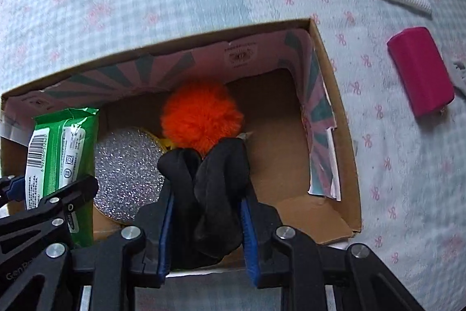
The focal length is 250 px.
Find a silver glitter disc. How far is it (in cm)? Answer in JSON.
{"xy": [127, 170], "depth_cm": 25.8}
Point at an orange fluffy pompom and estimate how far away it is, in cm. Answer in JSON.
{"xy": [201, 116], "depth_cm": 21.2}
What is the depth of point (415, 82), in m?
0.21
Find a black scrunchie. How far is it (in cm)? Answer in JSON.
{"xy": [209, 194], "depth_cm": 9.7}
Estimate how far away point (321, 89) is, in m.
0.18
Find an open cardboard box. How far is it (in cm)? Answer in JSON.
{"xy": [340, 104], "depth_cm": 15.7}
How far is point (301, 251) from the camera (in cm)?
6.6
